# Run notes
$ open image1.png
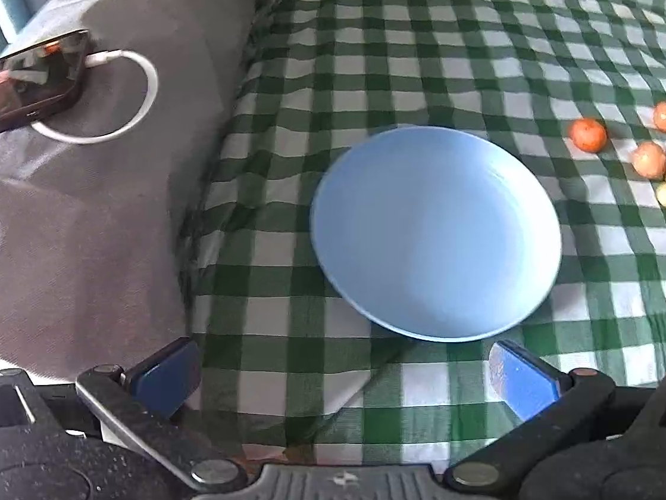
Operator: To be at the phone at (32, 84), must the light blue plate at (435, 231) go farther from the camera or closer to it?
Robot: closer
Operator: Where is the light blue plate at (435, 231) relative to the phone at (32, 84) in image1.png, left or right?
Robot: right
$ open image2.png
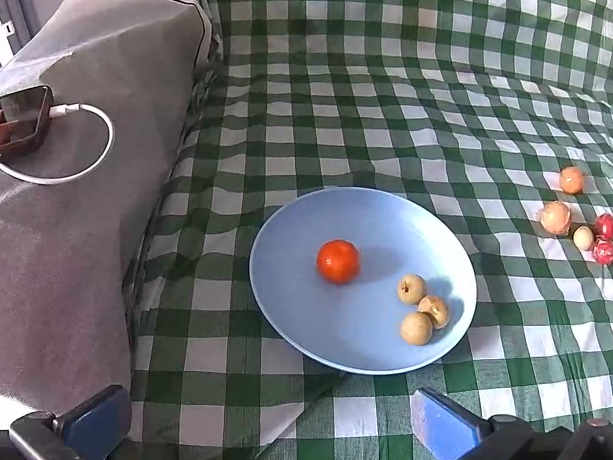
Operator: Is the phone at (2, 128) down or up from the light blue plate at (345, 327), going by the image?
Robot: up
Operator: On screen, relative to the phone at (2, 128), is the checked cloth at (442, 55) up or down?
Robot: up
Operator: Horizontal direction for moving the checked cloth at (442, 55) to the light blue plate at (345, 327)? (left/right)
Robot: left
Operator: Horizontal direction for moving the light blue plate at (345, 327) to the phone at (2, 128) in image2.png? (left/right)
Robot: left
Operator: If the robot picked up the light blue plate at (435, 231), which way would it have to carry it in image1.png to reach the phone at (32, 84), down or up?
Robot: up
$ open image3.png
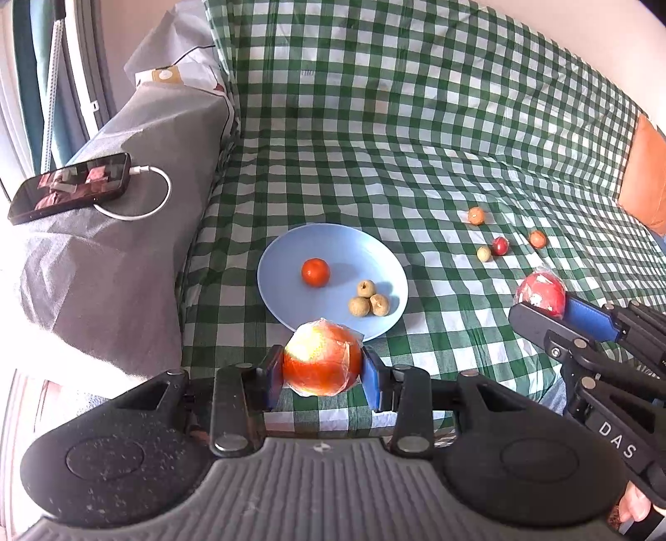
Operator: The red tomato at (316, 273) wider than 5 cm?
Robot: no
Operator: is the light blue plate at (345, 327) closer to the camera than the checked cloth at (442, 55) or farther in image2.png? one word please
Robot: closer
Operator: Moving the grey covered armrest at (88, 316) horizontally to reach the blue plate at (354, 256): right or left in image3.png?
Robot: right
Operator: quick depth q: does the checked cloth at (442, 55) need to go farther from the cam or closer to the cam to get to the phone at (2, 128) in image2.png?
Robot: closer
